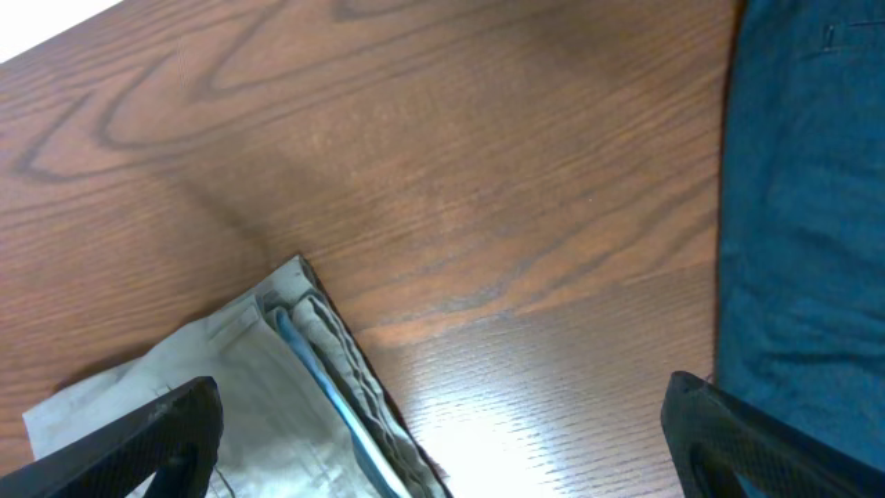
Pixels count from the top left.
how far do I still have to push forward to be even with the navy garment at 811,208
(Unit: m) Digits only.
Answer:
0.175
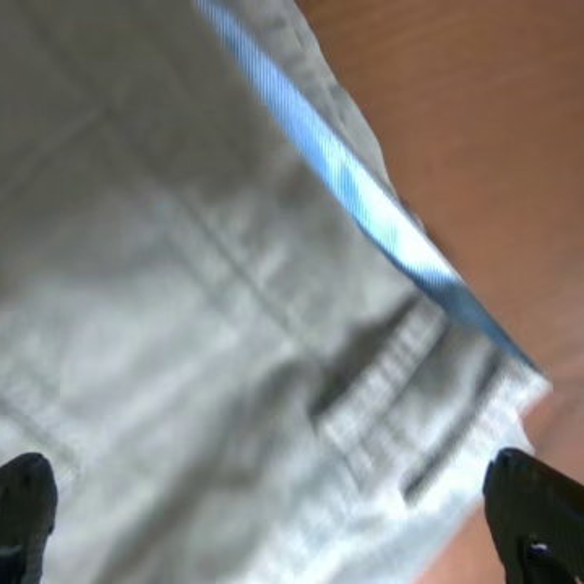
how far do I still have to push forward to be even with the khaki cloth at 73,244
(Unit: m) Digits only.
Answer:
0.076
